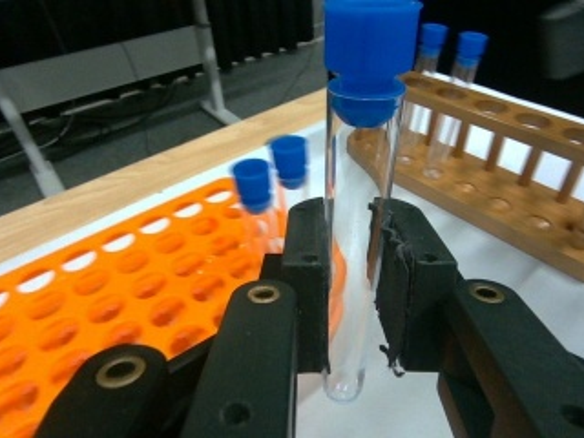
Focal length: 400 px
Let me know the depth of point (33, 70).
Approx. 1391 millimeters
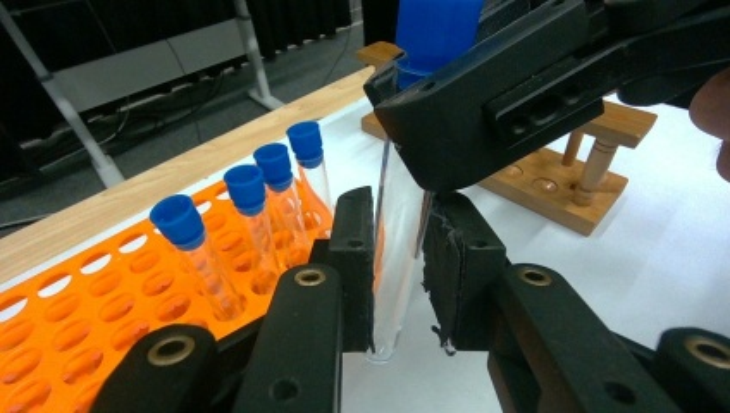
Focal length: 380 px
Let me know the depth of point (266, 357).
Approx. 52 millimeters
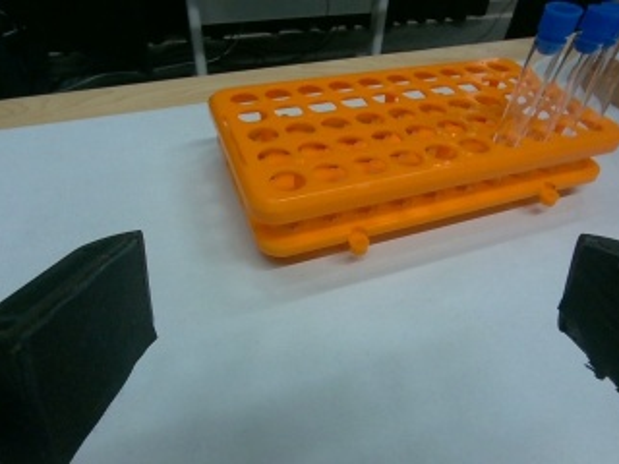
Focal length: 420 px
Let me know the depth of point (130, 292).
Approx. 79 millimeters
